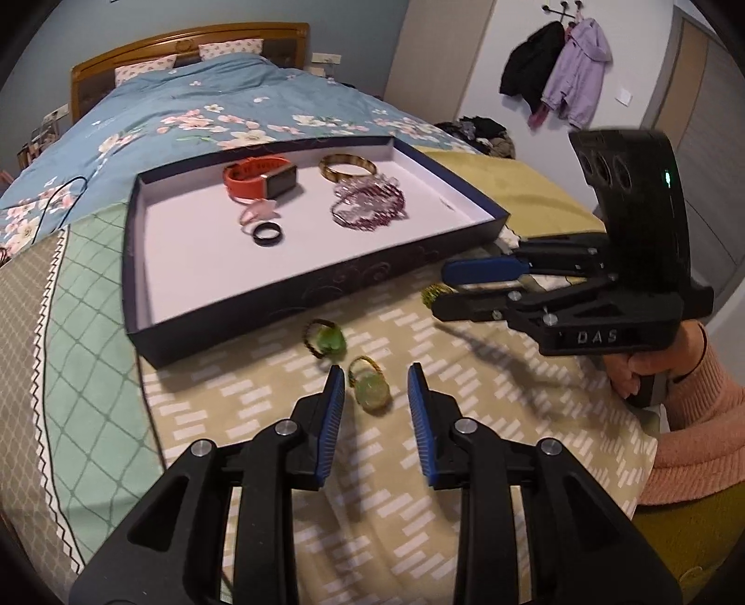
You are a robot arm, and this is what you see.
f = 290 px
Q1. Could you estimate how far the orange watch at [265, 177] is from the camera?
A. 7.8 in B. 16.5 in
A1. A

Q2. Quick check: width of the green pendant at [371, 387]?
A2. 0.6 in

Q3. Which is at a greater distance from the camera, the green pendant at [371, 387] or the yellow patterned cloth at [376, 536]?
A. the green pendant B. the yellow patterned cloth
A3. A

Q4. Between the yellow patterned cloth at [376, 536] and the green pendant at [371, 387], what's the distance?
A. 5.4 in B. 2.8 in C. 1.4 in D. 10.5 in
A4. B

